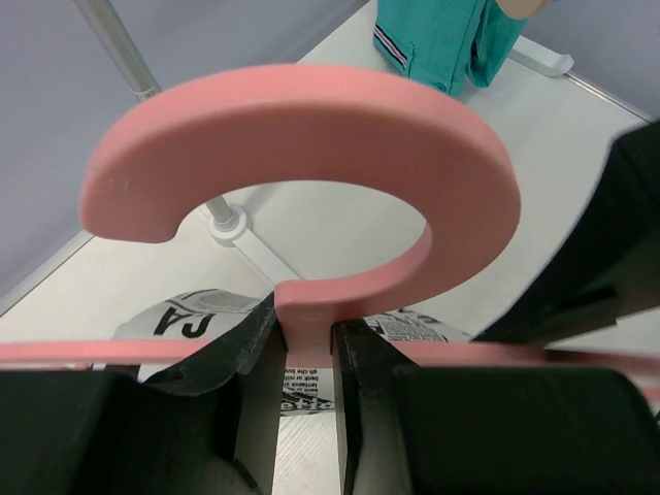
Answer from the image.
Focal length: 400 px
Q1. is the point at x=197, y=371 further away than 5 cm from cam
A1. Yep.

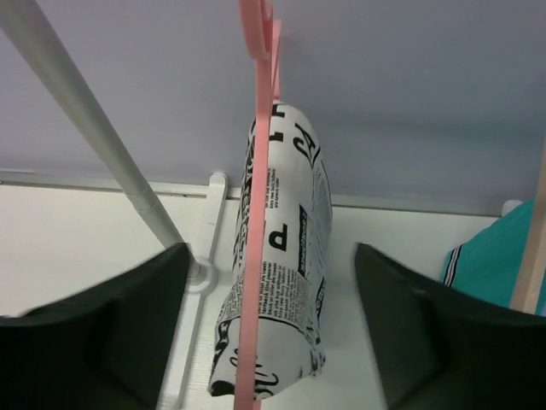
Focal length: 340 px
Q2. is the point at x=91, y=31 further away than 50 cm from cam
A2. Nope.

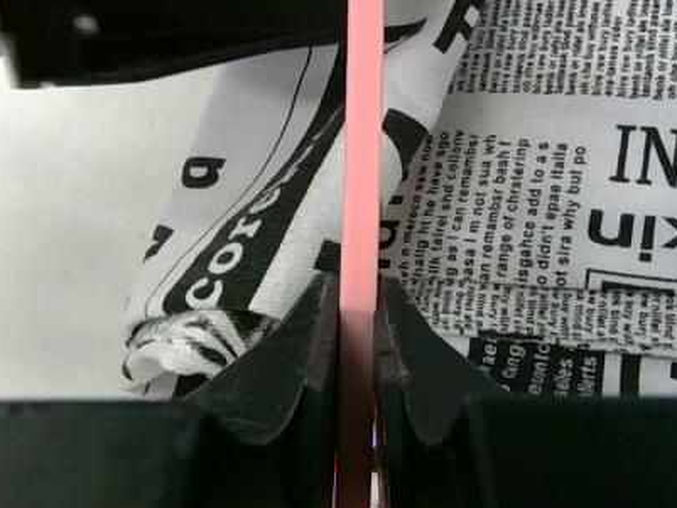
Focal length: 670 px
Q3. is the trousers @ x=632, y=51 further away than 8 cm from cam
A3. Yep.

